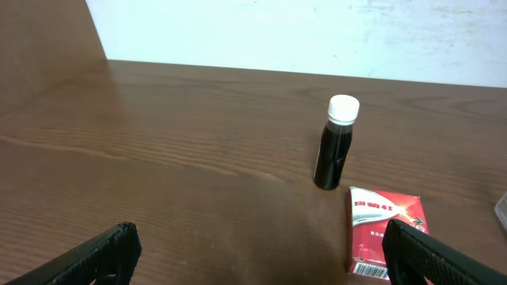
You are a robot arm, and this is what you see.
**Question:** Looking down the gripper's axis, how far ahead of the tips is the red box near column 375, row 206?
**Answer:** about 5.2 inches

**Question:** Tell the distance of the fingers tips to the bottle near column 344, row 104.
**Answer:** about 7.6 inches

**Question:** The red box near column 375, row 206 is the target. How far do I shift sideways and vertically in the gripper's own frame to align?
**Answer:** 4.8 inches to the right, then 3.9 inches down

